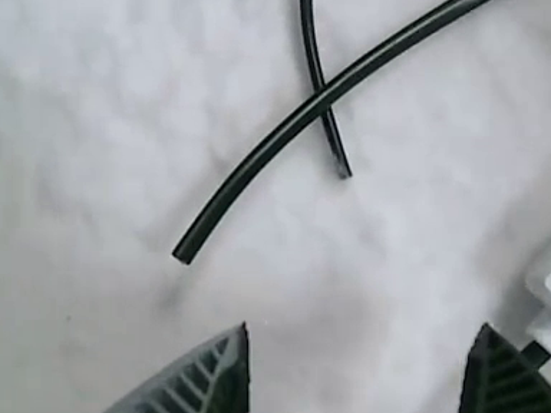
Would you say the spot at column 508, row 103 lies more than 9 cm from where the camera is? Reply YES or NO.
YES
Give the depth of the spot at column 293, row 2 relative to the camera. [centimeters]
16.9
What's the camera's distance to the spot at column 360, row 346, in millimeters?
157
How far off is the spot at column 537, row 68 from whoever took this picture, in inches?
6.1
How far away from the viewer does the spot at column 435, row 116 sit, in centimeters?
15.8
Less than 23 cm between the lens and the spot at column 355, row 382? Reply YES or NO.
YES
